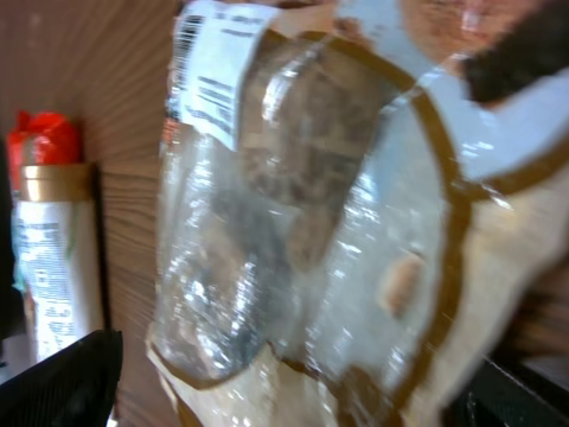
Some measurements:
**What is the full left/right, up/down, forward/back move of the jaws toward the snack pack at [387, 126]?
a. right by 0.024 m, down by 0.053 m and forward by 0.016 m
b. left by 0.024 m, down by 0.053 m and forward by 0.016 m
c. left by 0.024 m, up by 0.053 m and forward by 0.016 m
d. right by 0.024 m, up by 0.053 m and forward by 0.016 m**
d

